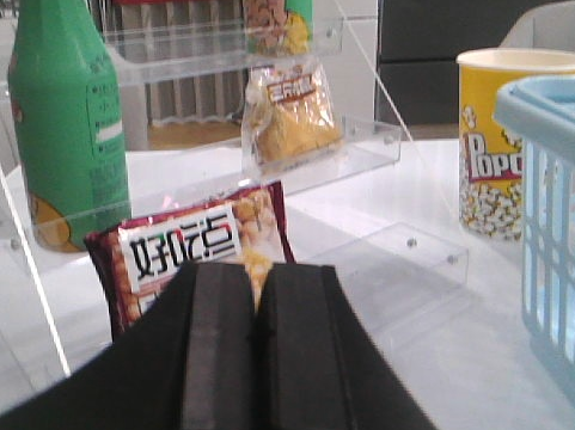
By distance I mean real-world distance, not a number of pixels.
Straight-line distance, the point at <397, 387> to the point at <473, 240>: 56.4 centimetres.
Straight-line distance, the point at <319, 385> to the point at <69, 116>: 30.6 centimetres.
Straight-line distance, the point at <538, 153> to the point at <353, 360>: 33.9 centimetres.
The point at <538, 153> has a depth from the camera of 38.5 centimetres.
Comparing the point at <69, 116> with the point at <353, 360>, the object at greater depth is the point at <69, 116>.
